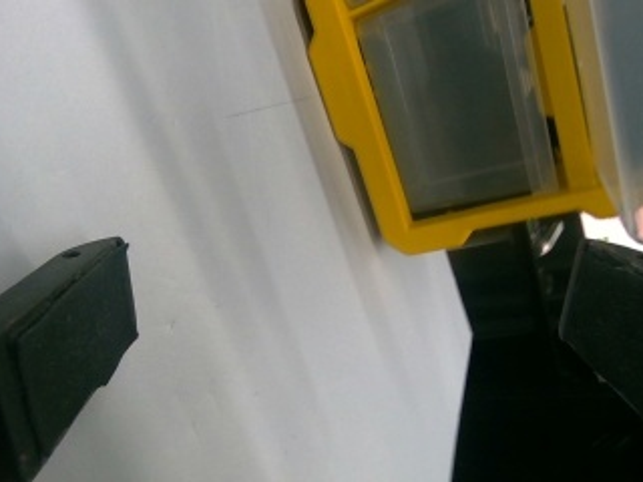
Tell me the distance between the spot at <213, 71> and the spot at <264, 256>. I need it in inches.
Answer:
I get 2.8 in.
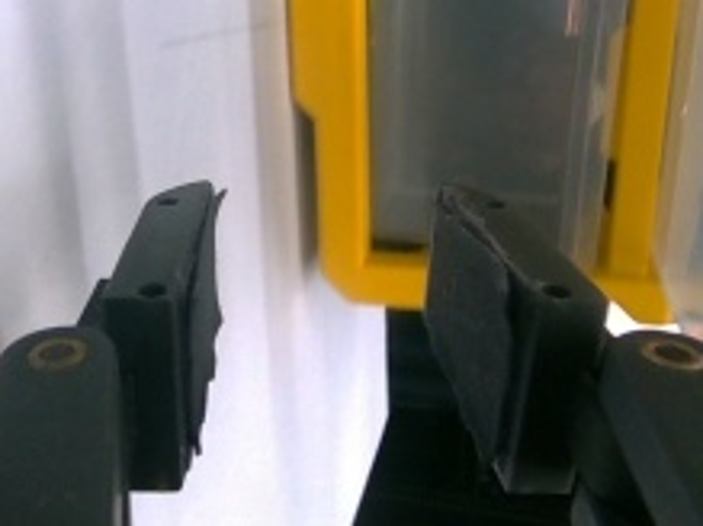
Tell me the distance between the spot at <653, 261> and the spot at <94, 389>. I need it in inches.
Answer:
I get 8.6 in.
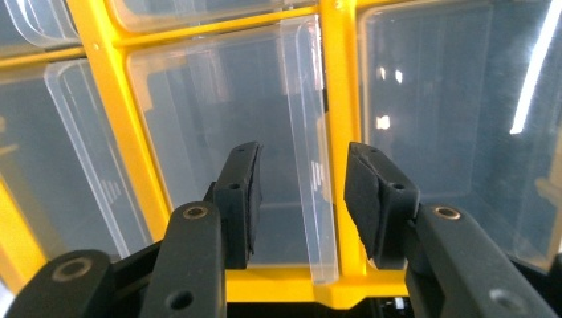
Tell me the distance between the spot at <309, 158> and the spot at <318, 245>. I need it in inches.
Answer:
I get 1.7 in.
